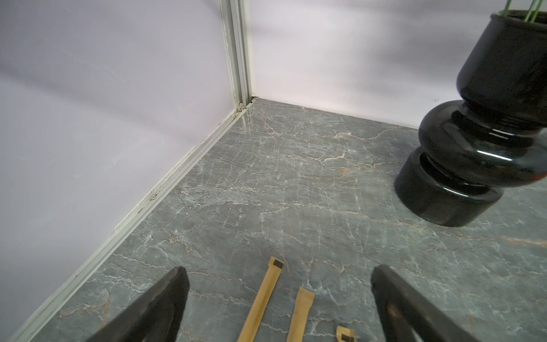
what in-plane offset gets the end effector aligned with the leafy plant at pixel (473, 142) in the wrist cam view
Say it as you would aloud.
eighteen centimetres right; three centimetres up

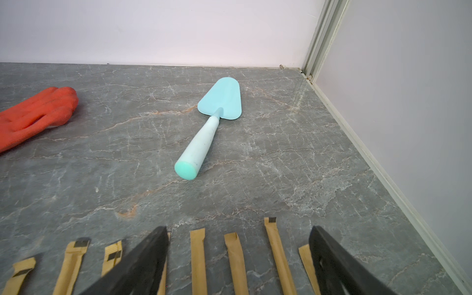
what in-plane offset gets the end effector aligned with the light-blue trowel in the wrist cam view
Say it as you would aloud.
four centimetres left; zero centimetres up

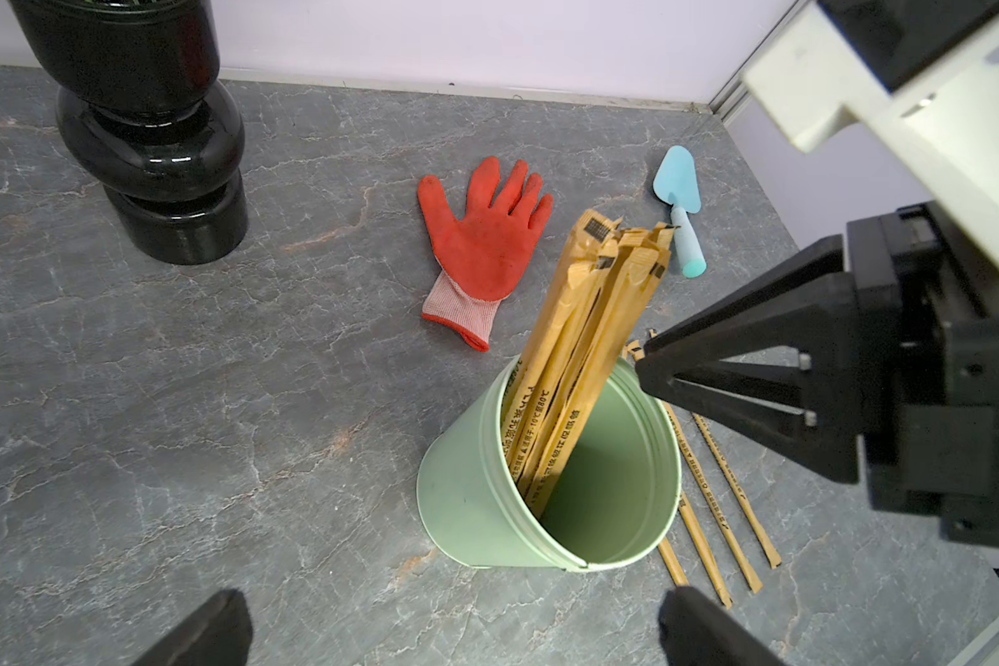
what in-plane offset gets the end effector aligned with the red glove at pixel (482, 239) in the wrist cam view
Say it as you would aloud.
four centimetres right; zero centimetres up

